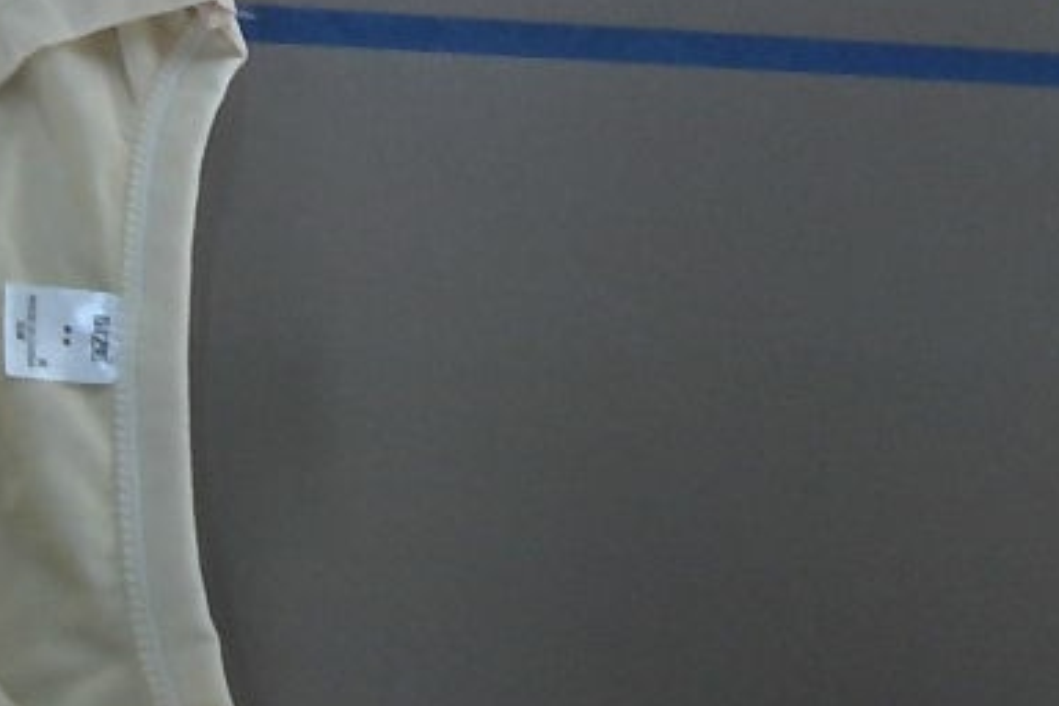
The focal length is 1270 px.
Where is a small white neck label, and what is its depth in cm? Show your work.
Pixel: (64, 335)
Edges: (3, 329), (116, 339)
Apparent size = sqrt((116 - 3)^2 + (339 - 329)^2) = 113 px
True size: about 2.4 cm
Depth = focal length * true size / apparent size = 1270 * 2.4 / 113 = 27.0 cm
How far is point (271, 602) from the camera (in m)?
0.278
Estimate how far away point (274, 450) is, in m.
0.288
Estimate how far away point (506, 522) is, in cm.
29.2
